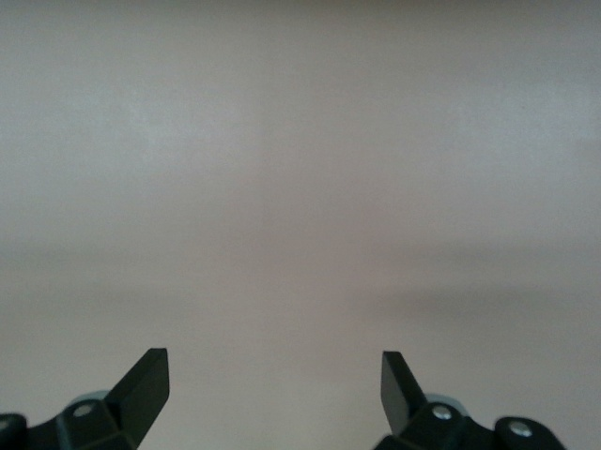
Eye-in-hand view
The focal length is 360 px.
Prompt: Tell me the distance from the viewpoint to the spot at 195,299.
Response: Somewhere near 58.3 centimetres.

Prompt: What's the range from the camera to the spot at 433,392?
Response: Maybe 58.9 centimetres.

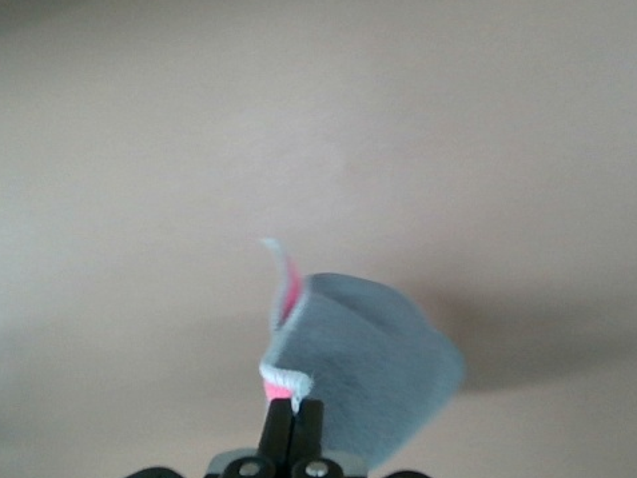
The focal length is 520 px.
Prompt: Tell me the distance from the viewpoint to the spot at 598,88.
Response: Somewhere near 46.7 centimetres.

Prompt: What's the range from the camera to the spot at 425,450?
Response: Maybe 52.5 centimetres.

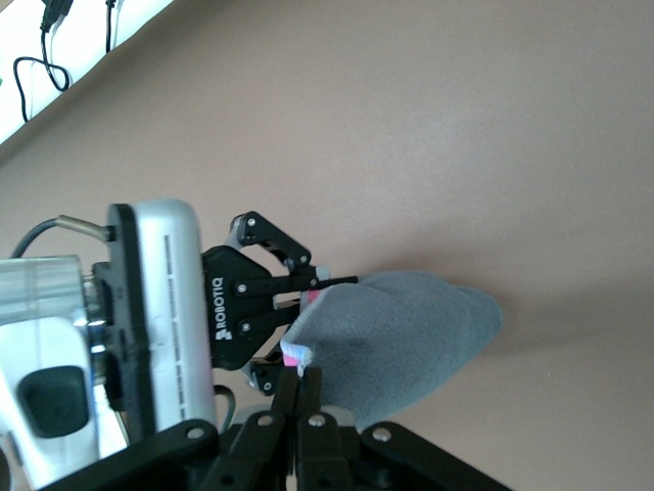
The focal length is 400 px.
Prompt: Tell me the distance from the viewpoint to the spot at 559,426.
Response: Somewhere near 43.3 centimetres.

Prompt: What's the range from the camera to the spot at 77,402?
Response: Maybe 18.5 centimetres.

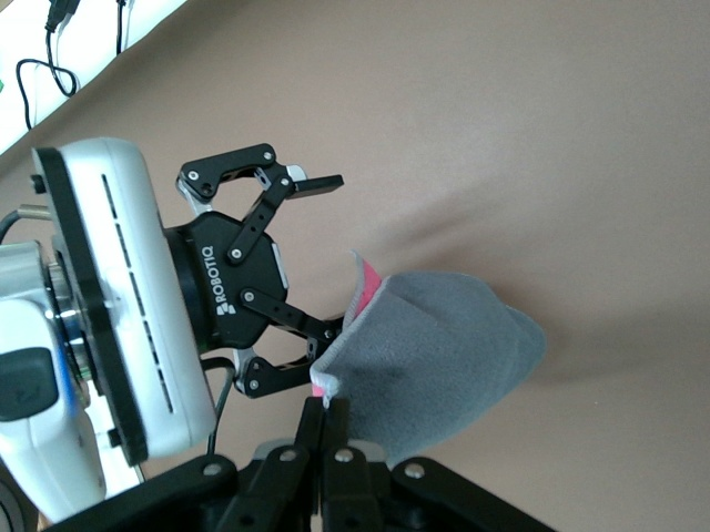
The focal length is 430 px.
Prompt: Tell me the distance from the viewpoint to the spot at 330,273.
Response: Somewhere near 54.6 centimetres.

Prompt: What's the range from the camera to the spot at 517,360?
Response: Maybe 27.0 centimetres.

